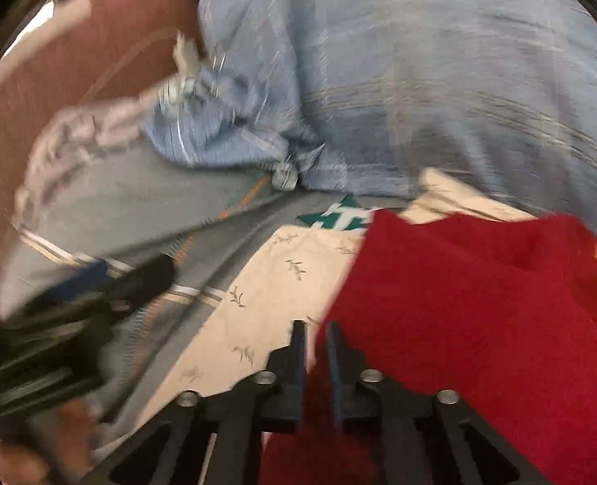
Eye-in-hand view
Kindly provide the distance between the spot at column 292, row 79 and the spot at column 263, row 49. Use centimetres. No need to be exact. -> 8 centimetres
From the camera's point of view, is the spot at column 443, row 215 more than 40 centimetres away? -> no
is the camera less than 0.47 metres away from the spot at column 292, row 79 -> yes
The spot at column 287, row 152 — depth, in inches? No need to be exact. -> 10 inches
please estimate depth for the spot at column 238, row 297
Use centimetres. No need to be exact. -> 19 centimetres
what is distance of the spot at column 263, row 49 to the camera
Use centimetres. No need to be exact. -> 24 centimetres
